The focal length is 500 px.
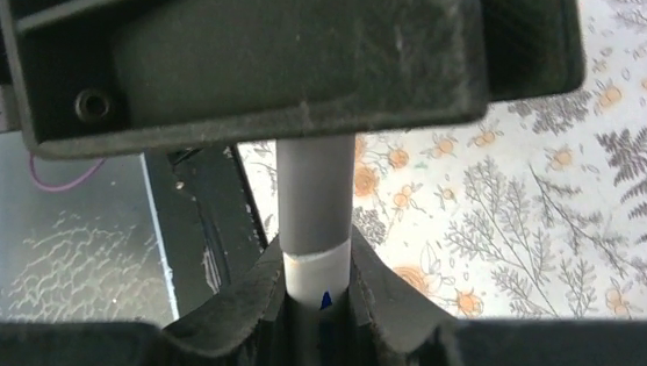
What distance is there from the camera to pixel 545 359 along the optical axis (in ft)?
0.107

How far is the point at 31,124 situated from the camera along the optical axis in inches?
3.35

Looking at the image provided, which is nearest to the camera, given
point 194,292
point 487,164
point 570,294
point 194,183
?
point 570,294

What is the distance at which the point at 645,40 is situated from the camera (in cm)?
37.6

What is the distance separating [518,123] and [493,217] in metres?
0.080

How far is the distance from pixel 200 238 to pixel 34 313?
29.7 cm

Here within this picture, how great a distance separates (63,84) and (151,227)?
0.532 meters

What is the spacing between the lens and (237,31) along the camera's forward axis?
0.064 meters

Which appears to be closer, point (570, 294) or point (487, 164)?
point (570, 294)

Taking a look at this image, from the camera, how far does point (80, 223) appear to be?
0.662m

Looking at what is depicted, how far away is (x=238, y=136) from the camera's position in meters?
0.065

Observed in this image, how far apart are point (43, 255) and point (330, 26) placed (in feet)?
2.469

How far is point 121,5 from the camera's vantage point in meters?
0.077

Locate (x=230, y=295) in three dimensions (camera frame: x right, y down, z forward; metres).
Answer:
(-0.017, 0.020, 0.091)

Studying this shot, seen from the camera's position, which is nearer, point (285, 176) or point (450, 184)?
point (285, 176)

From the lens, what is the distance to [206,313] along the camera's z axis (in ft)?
0.272

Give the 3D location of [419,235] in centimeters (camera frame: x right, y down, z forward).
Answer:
(8.1, 4.4, 42.6)

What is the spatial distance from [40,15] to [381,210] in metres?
0.386

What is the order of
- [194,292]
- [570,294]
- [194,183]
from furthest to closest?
1. [194,183]
2. [194,292]
3. [570,294]

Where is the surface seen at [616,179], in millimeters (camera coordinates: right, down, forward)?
(212, -3, 362)

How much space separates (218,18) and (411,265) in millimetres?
378

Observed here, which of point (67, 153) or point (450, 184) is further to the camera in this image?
point (450, 184)

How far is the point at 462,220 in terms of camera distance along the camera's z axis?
0.411 meters
